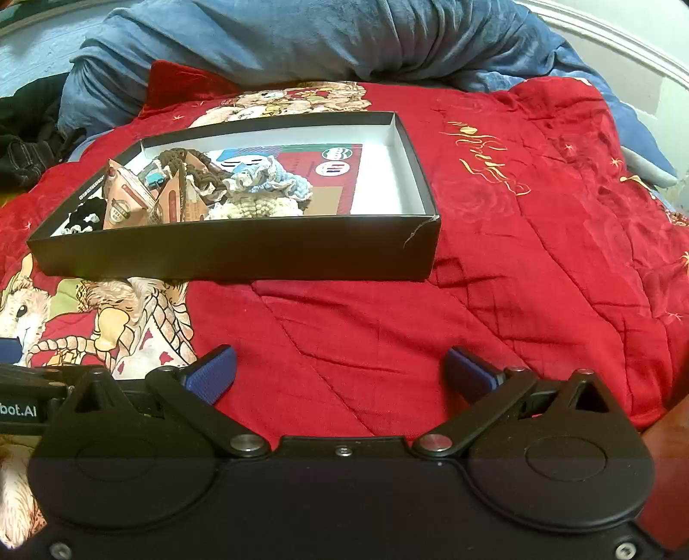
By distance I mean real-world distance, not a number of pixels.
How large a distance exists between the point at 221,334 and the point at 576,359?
0.619 feet

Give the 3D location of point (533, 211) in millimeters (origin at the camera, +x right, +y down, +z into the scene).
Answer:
(157, -48, 227)

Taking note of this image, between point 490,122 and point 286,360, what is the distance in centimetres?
43.2

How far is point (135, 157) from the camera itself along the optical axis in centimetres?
32.1

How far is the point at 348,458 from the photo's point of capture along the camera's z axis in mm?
52

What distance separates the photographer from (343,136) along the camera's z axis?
0.322m

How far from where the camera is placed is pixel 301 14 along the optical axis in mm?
459

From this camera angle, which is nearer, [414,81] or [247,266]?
[247,266]

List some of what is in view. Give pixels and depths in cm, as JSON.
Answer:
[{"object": "red quilt", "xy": [538, 258], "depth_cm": 18.6}, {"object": "shallow black box", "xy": [241, 254], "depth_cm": 17.0}, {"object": "blue blanket", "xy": [301, 38], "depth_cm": 49.4}]

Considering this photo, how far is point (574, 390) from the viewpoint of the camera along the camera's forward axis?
0.065 meters

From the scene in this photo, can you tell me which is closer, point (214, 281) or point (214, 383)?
point (214, 383)

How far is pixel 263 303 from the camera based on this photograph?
173mm

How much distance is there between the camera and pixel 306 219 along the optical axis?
15.3 centimetres

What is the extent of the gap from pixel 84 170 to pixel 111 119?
0.333 meters

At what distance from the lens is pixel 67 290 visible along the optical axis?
0.181 meters

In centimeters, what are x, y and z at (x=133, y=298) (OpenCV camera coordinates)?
(-13.9, 1.9, 18.1)

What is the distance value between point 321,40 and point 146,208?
1.644 ft

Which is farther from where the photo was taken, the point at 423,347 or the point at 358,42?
the point at 358,42
